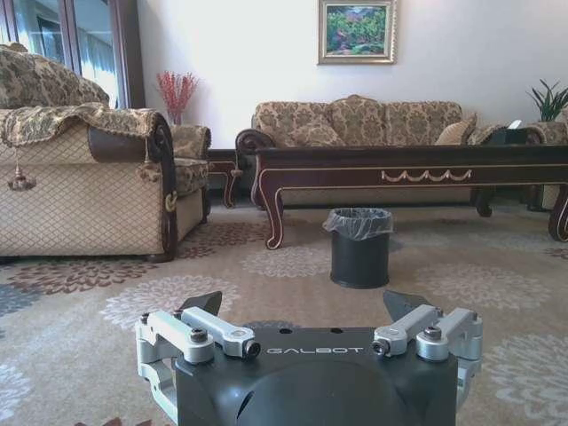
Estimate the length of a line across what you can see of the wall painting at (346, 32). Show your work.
Actual span ≈ 78.2 cm
Edges: (319, 32), (396, 32)
Apparent span = 396 - 319 = 77 px
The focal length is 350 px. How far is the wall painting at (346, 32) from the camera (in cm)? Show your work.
Depth = focal length * actual span / apparent span = 350 * 78.2 / 77 = 355.5 cm
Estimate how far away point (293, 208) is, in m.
2.943
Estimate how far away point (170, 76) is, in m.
3.325
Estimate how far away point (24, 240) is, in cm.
151.0
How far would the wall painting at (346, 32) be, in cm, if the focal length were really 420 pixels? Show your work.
Depth = focal length * actual span / apparent span = 420 * 78.2 / 77 = 426.5 cm
